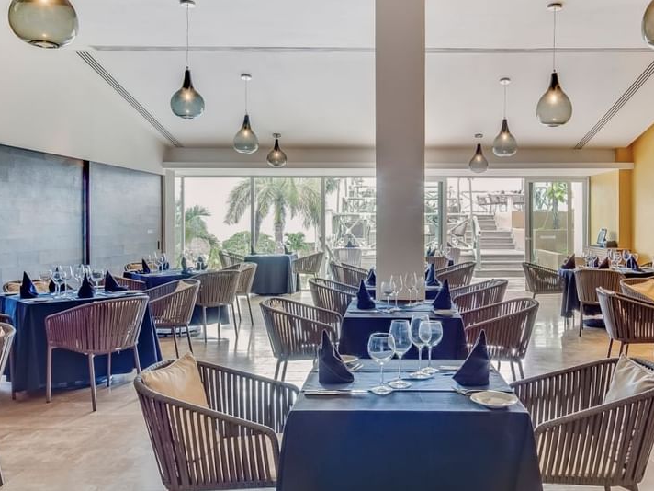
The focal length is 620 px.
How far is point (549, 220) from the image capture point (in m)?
13.4

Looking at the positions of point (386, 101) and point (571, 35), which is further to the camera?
point (571, 35)

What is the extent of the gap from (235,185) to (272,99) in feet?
14.6

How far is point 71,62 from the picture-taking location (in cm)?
843

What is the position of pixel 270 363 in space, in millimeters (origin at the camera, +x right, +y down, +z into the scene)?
(-534, 1156, 6177)

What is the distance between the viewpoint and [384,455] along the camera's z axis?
1989 millimetres

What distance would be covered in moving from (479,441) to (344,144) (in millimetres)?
10075

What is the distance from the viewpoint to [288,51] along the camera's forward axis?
8.07 metres

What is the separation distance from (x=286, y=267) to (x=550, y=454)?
8.54 meters

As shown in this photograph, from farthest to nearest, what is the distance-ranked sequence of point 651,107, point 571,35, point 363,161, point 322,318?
1. point 363,161
2. point 651,107
3. point 571,35
4. point 322,318

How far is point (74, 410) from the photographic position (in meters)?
4.76

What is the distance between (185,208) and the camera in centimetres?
1387

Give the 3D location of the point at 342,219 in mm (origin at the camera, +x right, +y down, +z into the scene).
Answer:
(367, -575, 13792)

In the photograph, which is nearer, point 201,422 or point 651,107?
point 201,422

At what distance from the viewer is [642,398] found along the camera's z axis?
2.08 m

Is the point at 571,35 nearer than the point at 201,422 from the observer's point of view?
No

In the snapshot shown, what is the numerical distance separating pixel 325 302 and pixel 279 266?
4.49 m

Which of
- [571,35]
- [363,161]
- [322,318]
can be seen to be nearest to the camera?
[322,318]

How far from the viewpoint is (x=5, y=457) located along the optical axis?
385cm

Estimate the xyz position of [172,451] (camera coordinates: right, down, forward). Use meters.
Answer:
(-0.55, 0.74, 2.31)

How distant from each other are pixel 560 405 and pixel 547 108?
12.7 feet

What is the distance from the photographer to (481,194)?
44.2 ft

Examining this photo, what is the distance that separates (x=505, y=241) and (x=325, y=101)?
624 cm
